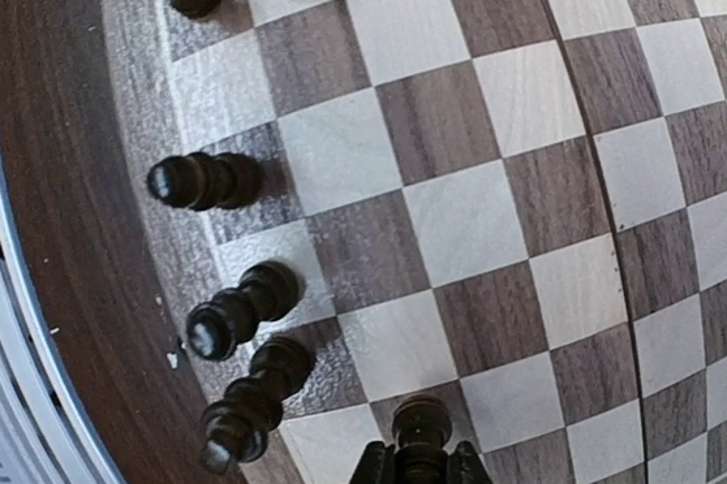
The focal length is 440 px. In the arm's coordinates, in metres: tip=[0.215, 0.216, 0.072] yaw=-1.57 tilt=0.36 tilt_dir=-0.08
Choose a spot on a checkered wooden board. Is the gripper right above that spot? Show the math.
Checkered wooden board: at (438, 108)
Going straight down, the gripper lands at: (421, 459)
Offset right in the picture ≈ 0.007 m
Offset up in the picture ≈ 0.085 m
Picture right, in the arm's axes = (cos(yaw), sin(yaw)) = (cos(-1.57), sin(-1.57)) = (0.001, -1.000)
Picture up, in the arm's axes = (-sin(yaw), cos(yaw)) = (1.000, 0.001)
Move = offset right * picture right + offset up * picture up = 0.007 * (0.001, -1.000) + 0.085 * (1.000, 0.001) = (0.085, -0.007) m
New position = tip + move = (0.215, 0.216) + (0.085, -0.007) = (0.300, 0.209) m
Distance to move = sqrt(0.085^2 + (-0.007)^2) = 0.085 m
Lined up (within 0.02 m)? 0.085 >= 0.02, so no
